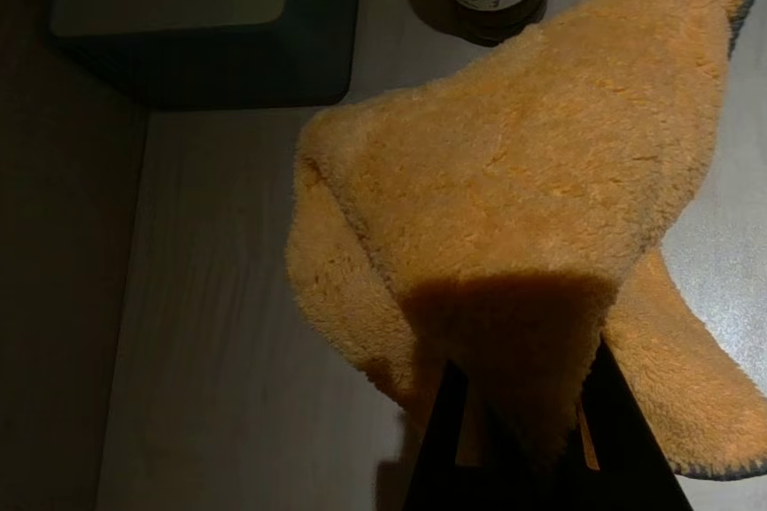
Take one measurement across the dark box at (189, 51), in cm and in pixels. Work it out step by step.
Actual span ≈ 18.1 cm
Opposite edges: (58, 51), (353, 51)
Apparent span = 353 - 58 = 295 px
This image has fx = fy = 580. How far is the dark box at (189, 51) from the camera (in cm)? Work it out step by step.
Depth = focal length × actual span / apparent span = 580 × 18.1 / 295 = 35.6 cm
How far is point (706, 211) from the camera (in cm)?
35.1
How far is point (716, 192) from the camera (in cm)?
35.1
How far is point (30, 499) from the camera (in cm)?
35.2
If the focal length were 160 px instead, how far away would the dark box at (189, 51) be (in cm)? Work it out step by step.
Depth = focal length × actual span / apparent span = 160 × 18.1 / 295 = 9.8 cm
